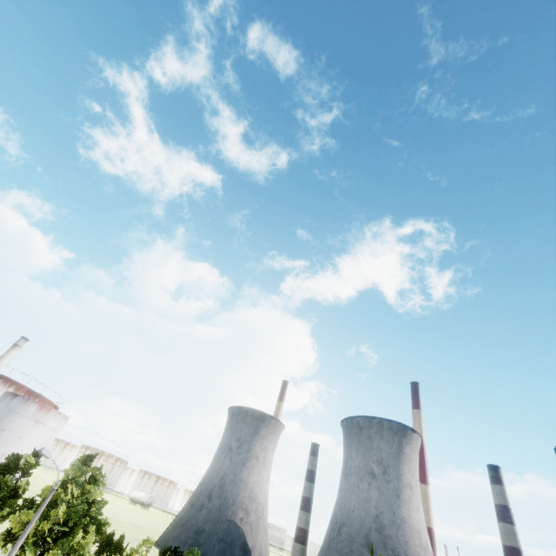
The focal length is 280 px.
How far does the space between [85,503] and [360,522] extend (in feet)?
231

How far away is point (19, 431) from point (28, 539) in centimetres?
4458

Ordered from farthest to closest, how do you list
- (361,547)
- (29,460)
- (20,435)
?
(361,547), (20,435), (29,460)

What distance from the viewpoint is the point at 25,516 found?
1973 centimetres

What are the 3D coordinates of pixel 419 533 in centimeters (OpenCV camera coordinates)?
(3383, 6132, 6662)

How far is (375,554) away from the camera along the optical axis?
61906 mm

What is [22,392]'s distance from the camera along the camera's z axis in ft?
259

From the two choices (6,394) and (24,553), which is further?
(6,394)

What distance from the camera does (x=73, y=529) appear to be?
2058 cm

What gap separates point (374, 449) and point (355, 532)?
19.6m

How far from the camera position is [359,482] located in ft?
246

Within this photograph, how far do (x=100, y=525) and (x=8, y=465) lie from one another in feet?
37.8

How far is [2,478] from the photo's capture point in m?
28.2

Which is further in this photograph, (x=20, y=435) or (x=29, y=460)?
(x=20, y=435)

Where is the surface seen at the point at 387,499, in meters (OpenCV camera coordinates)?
(27.55, 55.87, 70.25)

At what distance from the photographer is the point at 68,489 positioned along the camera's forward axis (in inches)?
902

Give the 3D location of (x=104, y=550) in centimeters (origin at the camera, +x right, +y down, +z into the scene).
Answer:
(-1163, 1828, 1866)

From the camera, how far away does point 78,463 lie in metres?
23.2

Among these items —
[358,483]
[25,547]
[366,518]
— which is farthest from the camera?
[358,483]

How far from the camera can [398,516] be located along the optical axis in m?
67.6

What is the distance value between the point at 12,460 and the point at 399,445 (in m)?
84.7

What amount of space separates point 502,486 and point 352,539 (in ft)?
130

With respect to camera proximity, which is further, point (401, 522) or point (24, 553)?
point (401, 522)
